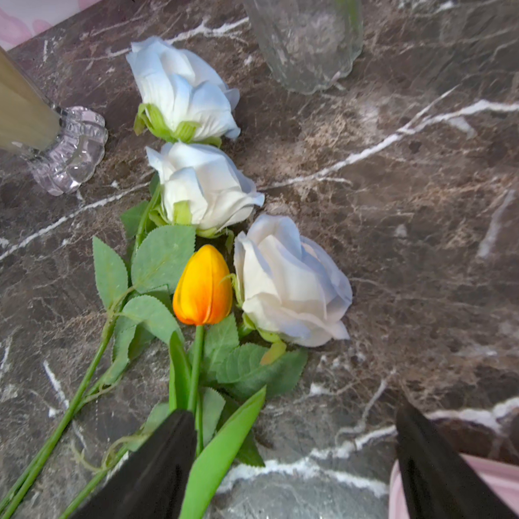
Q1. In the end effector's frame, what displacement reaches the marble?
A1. Approximately 0.120m to the right, 0.053m up and 0.118m forward.

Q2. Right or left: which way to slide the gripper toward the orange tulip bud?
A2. Pretty sure it's left.

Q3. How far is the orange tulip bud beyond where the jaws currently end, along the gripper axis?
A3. Still 0.077m.

